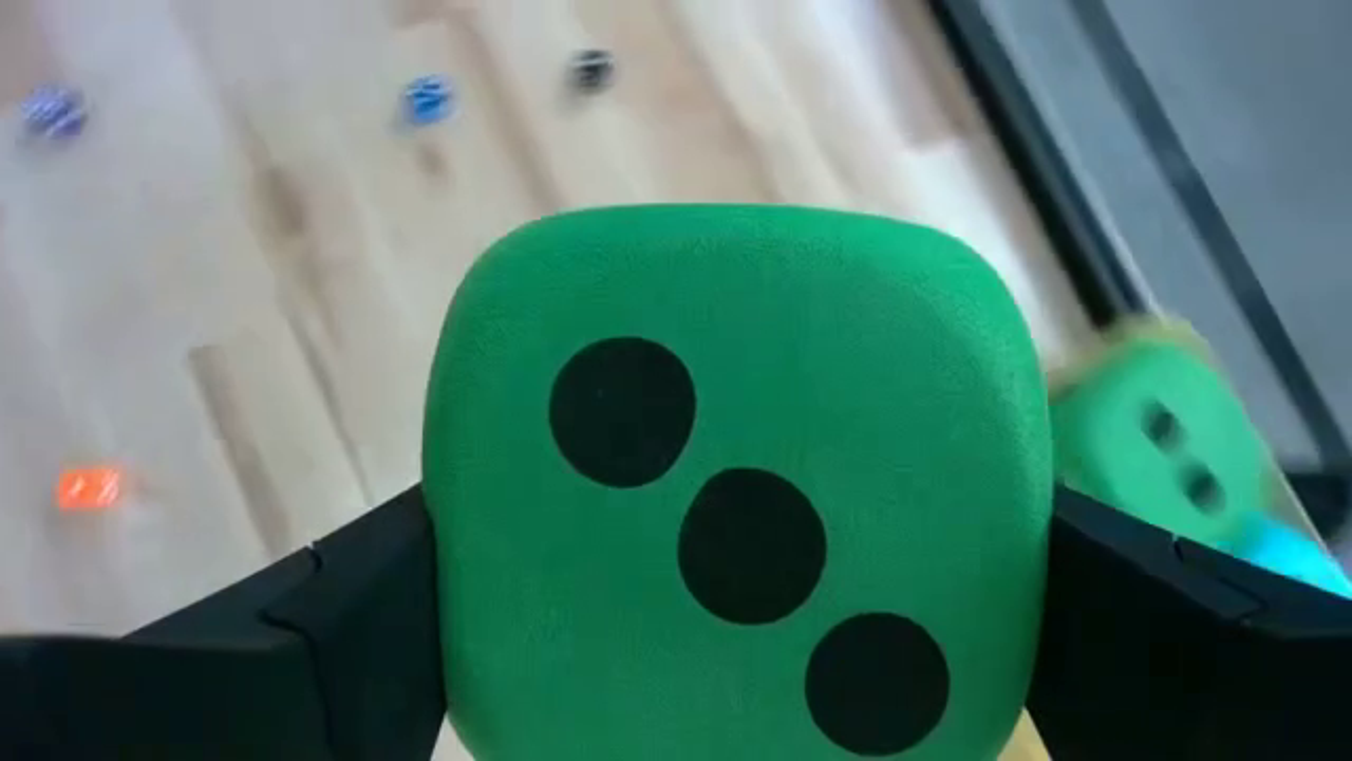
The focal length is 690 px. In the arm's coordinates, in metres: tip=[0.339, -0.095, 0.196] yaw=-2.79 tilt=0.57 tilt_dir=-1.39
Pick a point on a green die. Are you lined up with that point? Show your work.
Green die: pixel (740, 434)
Spot straight below the gripper: (740, 496)
Offset right in the image ≈ -0.006 m
Offset up in the image ≈ 0.005 m
Image right, in the arm's axes = (cos(yaw), sin(yaw)) = (cos(-2.79), sin(-2.79)) = (-0.939, -0.344)
Image up, in the arm's axes = (-sin(yaw), cos(yaw)) = (0.344, -0.939)
Move = offset right · image right + offset up · image up = -0.006 · (-0.939, -0.344) + 0.005 · (0.344, -0.939) = (0.007, -0.003) m
Target = tip + move = (0.339, -0.095) + (0.007, -0.003) = (0.346, -0.098) m
Distance to move = √(0.007² + (-0.003)²) = 0.008 m
Lined up (within 0.02 m)? 0.008 < 0.02, so yes
